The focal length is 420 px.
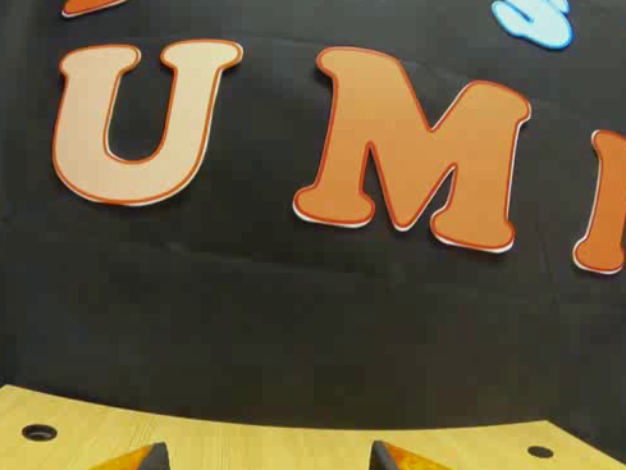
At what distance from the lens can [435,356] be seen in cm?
64.2

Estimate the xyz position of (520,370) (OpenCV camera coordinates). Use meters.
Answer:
(0.395, 0.272, 0.656)

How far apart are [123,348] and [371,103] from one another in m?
0.59

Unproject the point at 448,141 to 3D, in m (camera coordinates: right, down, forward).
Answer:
(0.231, -0.184, 0.655)

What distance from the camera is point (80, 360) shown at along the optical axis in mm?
542

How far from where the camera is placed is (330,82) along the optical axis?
0.63 meters

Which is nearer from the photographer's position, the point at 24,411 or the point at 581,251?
the point at 24,411

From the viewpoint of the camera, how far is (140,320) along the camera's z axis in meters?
0.57

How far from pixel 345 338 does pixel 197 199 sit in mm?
334

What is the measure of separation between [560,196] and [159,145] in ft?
2.27

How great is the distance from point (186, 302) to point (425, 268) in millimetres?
384

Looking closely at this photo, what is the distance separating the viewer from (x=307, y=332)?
2.007ft

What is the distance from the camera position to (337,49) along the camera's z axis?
0.63 metres

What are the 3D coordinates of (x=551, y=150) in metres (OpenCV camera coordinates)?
(0.448, -0.192, 0.665)

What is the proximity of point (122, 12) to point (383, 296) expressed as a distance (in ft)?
2.39

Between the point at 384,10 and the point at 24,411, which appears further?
the point at 384,10

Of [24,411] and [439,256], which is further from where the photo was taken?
[439,256]

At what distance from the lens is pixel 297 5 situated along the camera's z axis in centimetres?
62.5

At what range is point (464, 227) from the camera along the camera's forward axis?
655 mm

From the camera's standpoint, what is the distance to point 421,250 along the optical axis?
65.0 cm

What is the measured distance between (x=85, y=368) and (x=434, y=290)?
587mm
